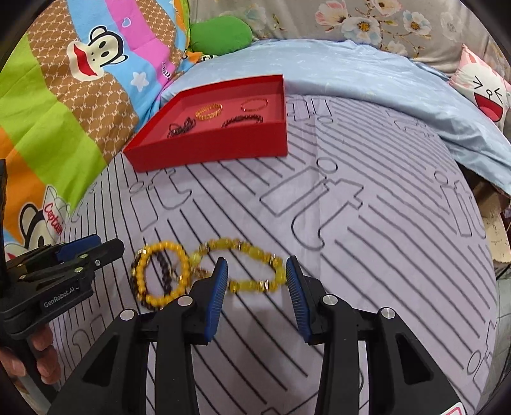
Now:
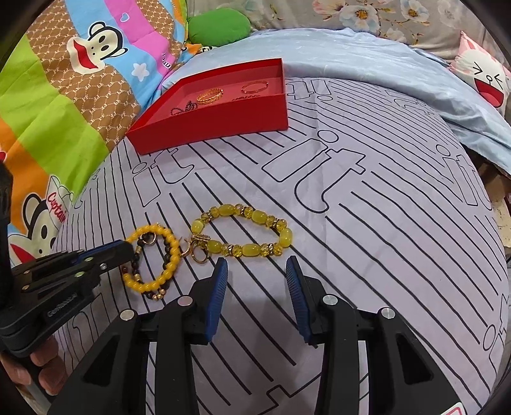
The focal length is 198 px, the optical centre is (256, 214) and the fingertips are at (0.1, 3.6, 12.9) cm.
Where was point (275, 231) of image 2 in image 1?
[272, 268]
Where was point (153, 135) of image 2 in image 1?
[150, 155]
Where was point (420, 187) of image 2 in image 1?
[415, 221]
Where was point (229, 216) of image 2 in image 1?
[227, 249]
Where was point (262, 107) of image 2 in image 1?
[262, 133]
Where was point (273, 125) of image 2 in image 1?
[272, 151]
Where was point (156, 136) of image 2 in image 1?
[153, 156]
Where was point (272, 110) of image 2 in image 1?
[271, 137]
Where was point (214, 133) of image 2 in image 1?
[213, 156]
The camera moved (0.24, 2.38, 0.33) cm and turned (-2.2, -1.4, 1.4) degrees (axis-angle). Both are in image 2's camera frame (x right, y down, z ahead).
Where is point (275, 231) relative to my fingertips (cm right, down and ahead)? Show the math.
Match in image 1: (272, 268)
Lens distortion: small
Corrected for the turn = (272, 268) rotated by (2.2, 1.4, -1.4) degrees = (278, 260)
Parallax in y = 260 − 231 = 29 px
Pixels from centre = 260 − 214 = 46 px
Depth = (focal length × move down − pixels from centre × move ahead) / parallax = (198 × 2.38 − 46 × 0.33) / 29 = (471.24 − 15.18) / 29 = 456.06 / 29 = 15.7 cm
Right of the camera = (x − centre x) × depth / focal length = (275 − 256) × 15.7 / 198 = 1.5 cm
Down from the camera = (y − centre y) × depth / focal length = (231 − 214) × 15.7 / 198 = 1.3 cm
Offset = (right, down, depth) − fingertips = (1.5, 1.3, 15.7) − (0.1, 3.6, 12.9) = (1.4, -2.3, 2.8) cm
Is that point where the fingertips would close? no
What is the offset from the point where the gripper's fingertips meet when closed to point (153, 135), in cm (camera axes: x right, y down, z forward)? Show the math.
Match in image 1: (150, 155)
Lens distortion: too large to triangulate
Depth by eye ≈ 24.3 cm
Right of the camera ≈ -14.9 cm
Down from the camera ≈ -11.5 cm
Offset = (right, down, depth) − fingertips = (-14.9, -11.5, 24.3) − (0.1, 3.6, 12.9) = (-15.0, -15.1, 11.4) cm
Is that point where the fingertips would close? no
